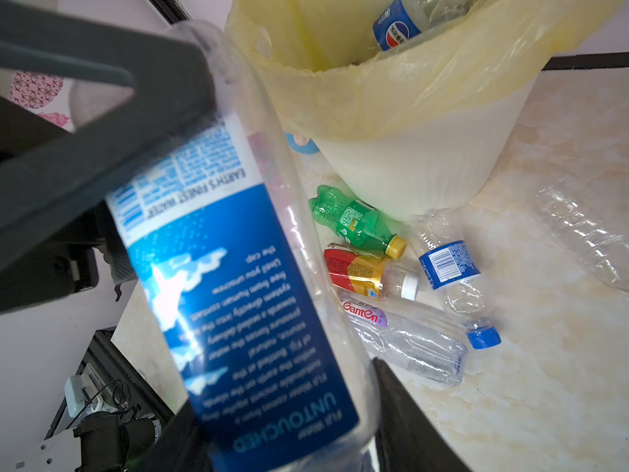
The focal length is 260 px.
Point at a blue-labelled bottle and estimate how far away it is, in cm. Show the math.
Position in the image: (213, 218)
Endpoints: (144, 291), (313, 226)
Span in the image = sqrt((313 - 144)**2 + (291 - 226)**2) = 181 px
Physical span ~ 4.6 cm
Depth = focal length * physical span / span in the image = 260 * 4.6 / 181 = 6.6 cm
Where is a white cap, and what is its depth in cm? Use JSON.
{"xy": [409, 287], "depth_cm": 34.1}
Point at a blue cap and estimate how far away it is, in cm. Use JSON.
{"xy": [483, 340], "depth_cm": 29.6}
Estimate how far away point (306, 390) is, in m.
0.065
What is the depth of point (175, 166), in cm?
6.4
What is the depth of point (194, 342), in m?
0.064
